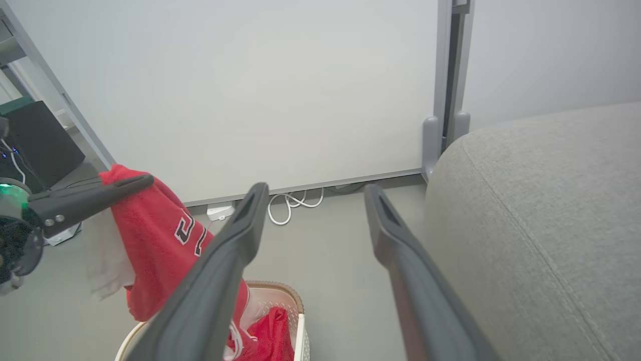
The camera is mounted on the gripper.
the hanging garment at (150, 230) → the basket at (295, 303) length: 0.283 m
the basket at (295, 303) distance from viewpoint: 0.408 m
the spot at pixel (78, 325) range from camera: 0.630 m
Euclidean the spot at pixel (126, 101)–the spot at pixel (389, 120): 0.710 m
nearest to cam (the spot at pixel (285, 51)|the hanging garment at (150, 230)): the hanging garment at (150, 230)
the spot at pixel (126, 101) or the spot at pixel (561, 232) nearer camera: the spot at pixel (561, 232)
